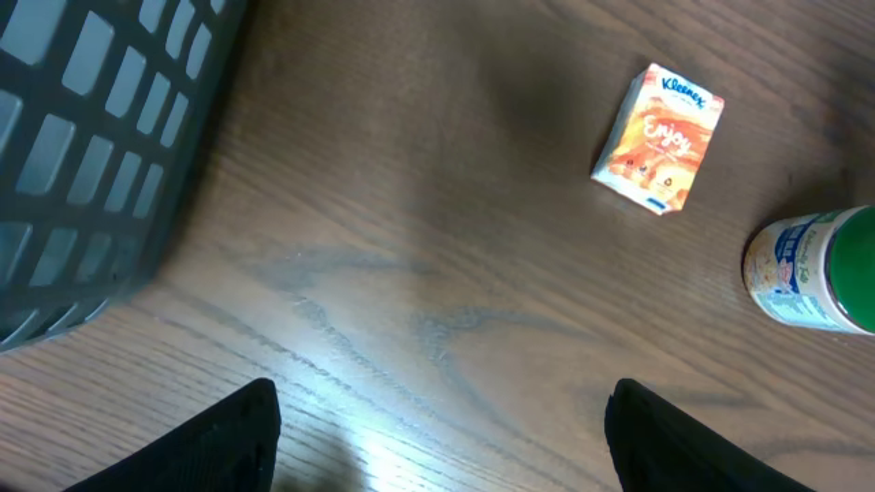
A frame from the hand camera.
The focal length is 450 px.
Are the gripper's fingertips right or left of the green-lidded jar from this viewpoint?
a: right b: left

b

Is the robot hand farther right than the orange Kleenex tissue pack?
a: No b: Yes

a

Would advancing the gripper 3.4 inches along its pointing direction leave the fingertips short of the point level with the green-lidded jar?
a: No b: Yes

b

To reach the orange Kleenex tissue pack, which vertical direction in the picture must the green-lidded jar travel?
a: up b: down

a

